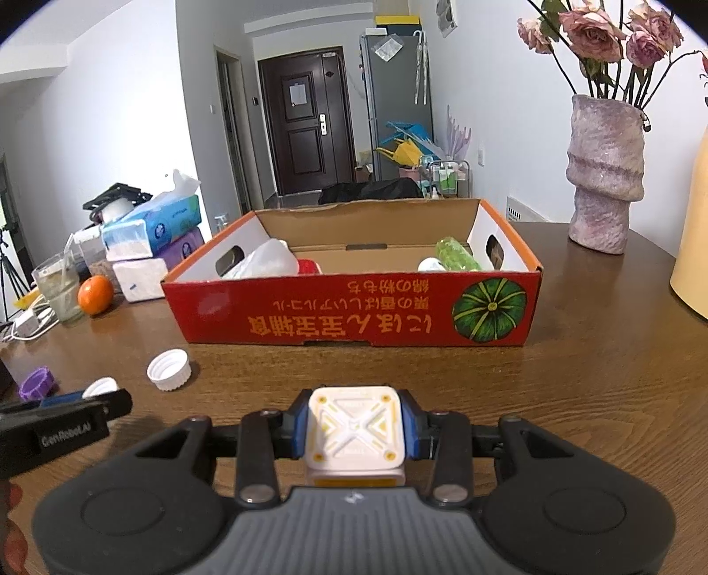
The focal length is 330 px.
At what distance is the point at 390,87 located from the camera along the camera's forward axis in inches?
92.87

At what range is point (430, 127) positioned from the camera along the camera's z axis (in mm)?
2563

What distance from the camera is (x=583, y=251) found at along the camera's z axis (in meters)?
0.414

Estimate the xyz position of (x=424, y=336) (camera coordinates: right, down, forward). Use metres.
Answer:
(0.056, 0.014, 0.265)

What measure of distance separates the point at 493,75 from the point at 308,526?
176.2 centimetres

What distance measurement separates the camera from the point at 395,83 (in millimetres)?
2336

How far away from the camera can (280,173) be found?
4.390 meters

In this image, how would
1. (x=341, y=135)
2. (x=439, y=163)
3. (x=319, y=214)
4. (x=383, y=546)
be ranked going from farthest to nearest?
(x=341, y=135) → (x=439, y=163) → (x=319, y=214) → (x=383, y=546)

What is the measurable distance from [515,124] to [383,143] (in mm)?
1622

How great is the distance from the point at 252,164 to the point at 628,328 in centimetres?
412.5

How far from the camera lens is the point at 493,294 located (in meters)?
0.231

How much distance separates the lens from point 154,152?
2149mm

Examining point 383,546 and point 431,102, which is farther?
point 431,102

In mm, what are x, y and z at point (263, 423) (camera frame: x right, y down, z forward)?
(-26, 29, 87)

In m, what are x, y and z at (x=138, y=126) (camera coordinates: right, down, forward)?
(-1.854, -1.647, 1.989)

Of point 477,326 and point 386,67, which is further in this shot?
point 386,67

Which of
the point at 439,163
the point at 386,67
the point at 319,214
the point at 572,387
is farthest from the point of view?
the point at 386,67

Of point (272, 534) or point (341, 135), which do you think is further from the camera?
point (341, 135)

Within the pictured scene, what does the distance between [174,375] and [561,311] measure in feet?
1.236

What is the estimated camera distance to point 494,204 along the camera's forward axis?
4.991ft

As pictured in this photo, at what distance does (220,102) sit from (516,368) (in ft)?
12.001

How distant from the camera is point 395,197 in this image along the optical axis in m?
1.465

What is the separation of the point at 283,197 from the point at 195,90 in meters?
2.316
